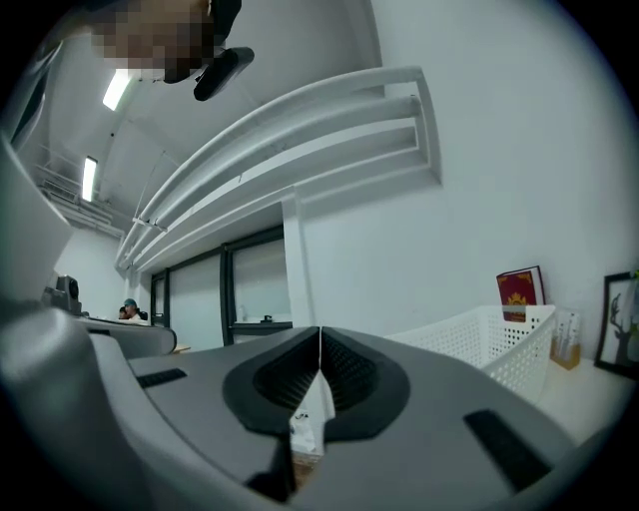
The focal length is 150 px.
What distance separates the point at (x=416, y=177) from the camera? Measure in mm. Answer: 804mm
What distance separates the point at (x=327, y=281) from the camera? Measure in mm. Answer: 801mm
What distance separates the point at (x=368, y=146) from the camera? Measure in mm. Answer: 907mm
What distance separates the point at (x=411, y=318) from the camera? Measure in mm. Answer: 621mm
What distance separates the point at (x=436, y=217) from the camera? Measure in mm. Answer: 709mm
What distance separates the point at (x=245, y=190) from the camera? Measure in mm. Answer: 1089mm
